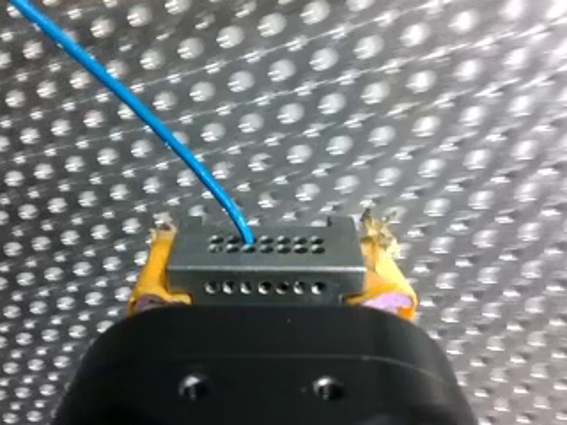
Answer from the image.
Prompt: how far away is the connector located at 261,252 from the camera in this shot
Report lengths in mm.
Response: 119 mm

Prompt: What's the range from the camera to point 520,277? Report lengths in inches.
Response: 10.6 in

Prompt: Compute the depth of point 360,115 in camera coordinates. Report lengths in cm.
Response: 25.2 cm

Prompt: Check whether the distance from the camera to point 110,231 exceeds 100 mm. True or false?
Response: true

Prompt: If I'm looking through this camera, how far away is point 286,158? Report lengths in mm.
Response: 265 mm

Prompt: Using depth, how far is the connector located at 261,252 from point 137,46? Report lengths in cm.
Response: 17.7 cm

